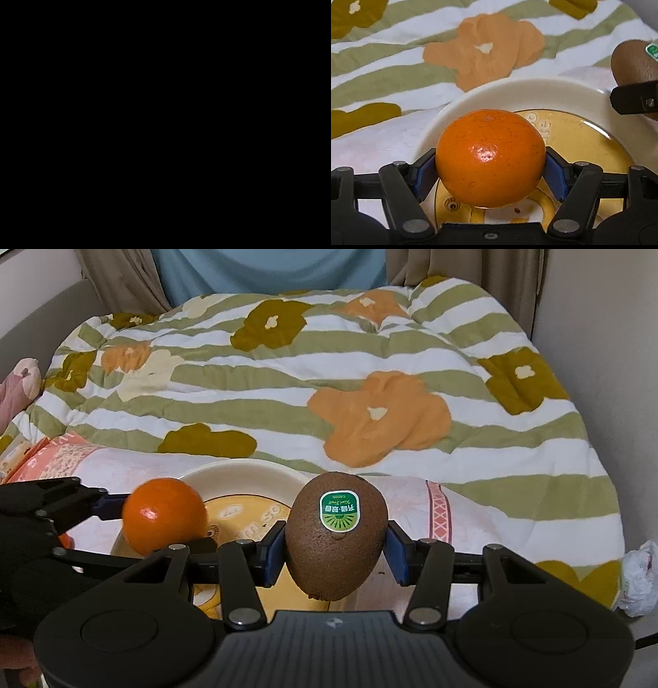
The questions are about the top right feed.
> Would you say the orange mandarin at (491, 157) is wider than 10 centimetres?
no
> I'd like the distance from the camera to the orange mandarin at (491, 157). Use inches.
4.6 inches
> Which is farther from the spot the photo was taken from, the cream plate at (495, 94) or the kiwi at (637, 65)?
the cream plate
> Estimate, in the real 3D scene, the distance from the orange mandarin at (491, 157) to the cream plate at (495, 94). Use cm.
10.4 centimetres
